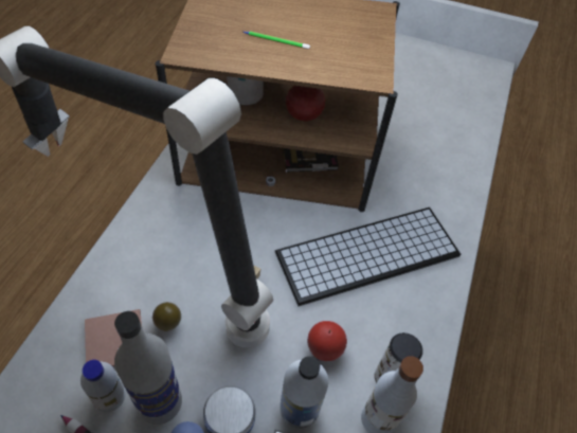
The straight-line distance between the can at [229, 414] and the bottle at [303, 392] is 6 inches.
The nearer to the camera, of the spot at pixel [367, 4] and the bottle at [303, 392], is the bottle at [303, 392].
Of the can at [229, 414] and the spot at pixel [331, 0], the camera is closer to the can at [229, 414].
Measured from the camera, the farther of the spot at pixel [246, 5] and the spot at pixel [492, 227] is the spot at pixel [492, 227].
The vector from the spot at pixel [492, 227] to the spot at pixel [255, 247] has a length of 56 inches.
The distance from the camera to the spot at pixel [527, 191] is 92 inches.
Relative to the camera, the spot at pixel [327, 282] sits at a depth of 41 inches.
